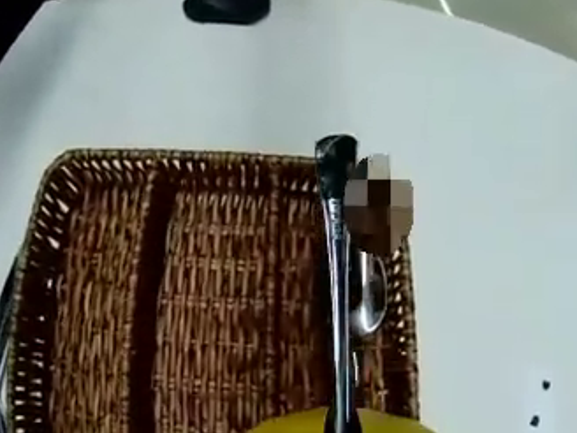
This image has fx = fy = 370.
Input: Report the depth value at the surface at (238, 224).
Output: Around 10.6 inches
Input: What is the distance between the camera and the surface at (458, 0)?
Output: Around 76.8 inches
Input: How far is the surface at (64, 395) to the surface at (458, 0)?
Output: Around 103.7 inches
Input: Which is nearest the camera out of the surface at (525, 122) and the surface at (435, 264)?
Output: The surface at (435, 264)
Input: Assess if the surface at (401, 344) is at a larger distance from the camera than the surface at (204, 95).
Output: No
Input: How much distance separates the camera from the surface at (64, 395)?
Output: Around 8.2 inches
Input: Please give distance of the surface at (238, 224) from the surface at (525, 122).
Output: Around 13.4 inches
